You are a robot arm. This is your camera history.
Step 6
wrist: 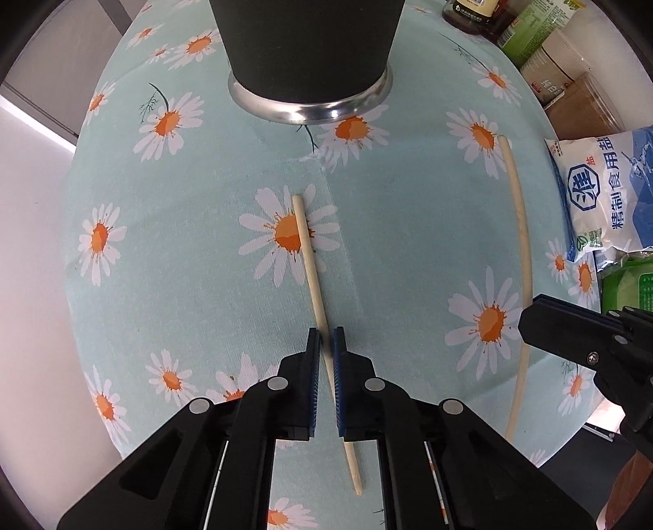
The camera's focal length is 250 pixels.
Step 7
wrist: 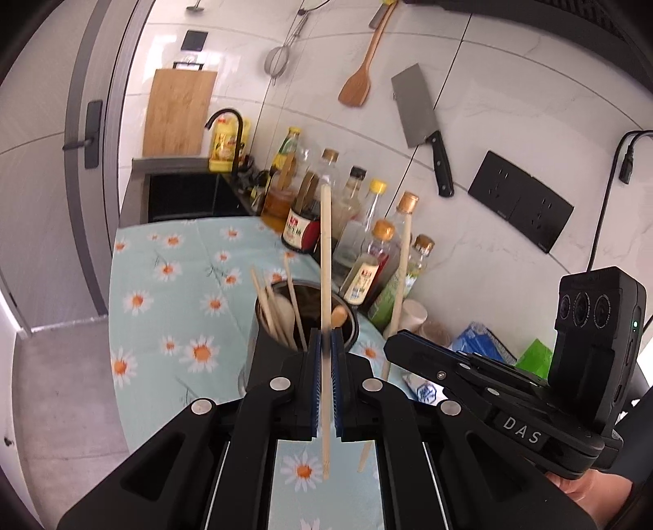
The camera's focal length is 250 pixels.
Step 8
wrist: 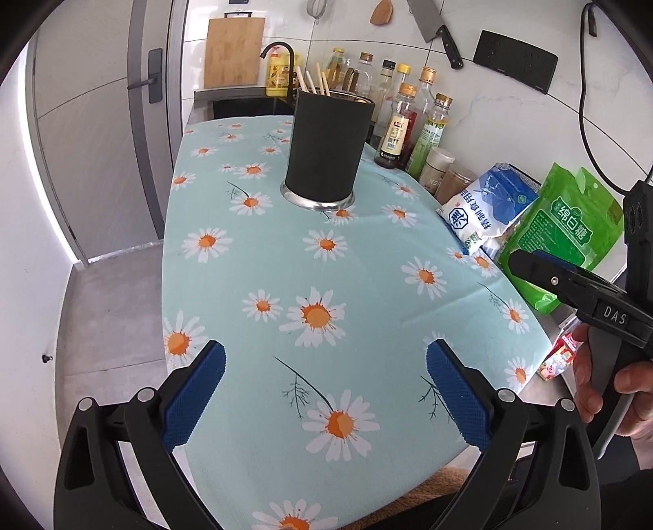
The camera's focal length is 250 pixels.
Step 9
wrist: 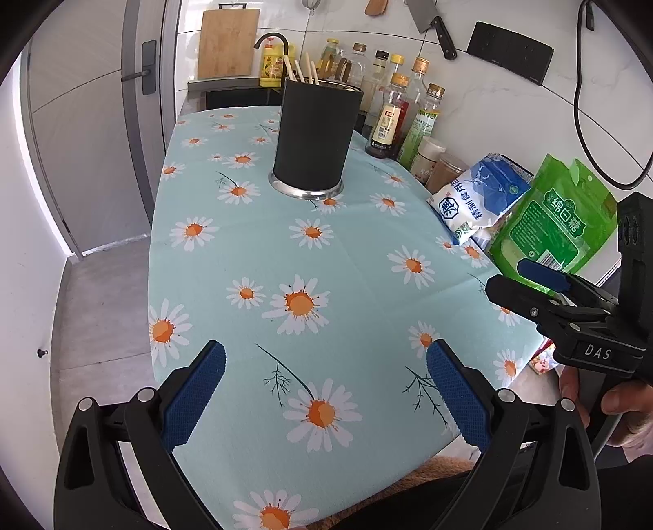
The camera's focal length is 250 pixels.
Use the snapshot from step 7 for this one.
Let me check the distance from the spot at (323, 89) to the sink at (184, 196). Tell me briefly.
About 683 mm.
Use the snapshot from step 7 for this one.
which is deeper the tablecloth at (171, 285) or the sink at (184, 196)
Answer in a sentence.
The sink is deeper.
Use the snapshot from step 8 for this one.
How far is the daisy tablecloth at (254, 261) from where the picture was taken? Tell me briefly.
Maybe 275 mm.
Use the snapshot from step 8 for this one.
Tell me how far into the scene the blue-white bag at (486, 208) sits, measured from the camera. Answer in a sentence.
The depth is 360 mm.
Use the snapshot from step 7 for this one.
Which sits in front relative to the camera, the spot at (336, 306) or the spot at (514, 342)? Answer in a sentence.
The closer one is the spot at (336, 306).
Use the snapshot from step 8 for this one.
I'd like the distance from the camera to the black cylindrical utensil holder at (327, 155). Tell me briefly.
Around 306 mm.
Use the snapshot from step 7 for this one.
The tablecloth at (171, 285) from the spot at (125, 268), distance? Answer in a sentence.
They're about 119 mm apart.
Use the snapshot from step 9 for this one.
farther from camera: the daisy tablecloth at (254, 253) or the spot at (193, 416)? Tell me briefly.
The daisy tablecloth at (254, 253), by depth.
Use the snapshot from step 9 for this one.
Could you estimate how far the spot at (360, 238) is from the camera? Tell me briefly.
About 322 mm.
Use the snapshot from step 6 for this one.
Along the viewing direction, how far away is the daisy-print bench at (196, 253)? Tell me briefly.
Somewhere near 130 mm.
